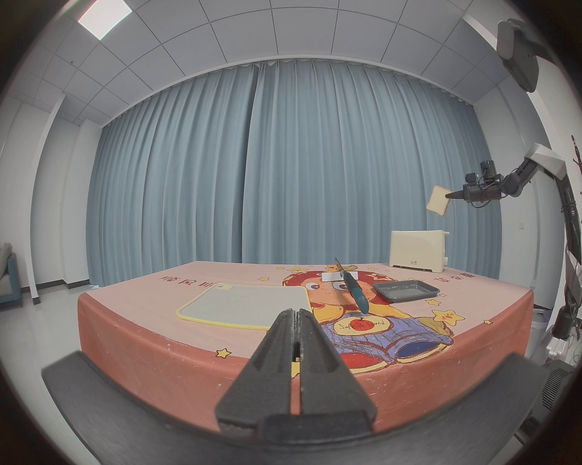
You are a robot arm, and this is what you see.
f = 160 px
[request] If I'm looking through this camera, how far away is point [341, 247]? A rough figure will do. Use a full sentence.
[reply] In this image, the depth of point [341, 247] is roughly 46 in.
[request] what's the real distance point [265, 321] to point [341, 247]
A rough figure will do. Use a full sentence.
[reply] A string stretched from point [265, 321] to point [341, 247] would measure 41 in.
[request] How far away does point [312, 104] sit from the point where this was shot? A rough figure will do. Use a full sentence.
[reply] Along the camera's viewing axis, point [312, 104] is 47 in out.
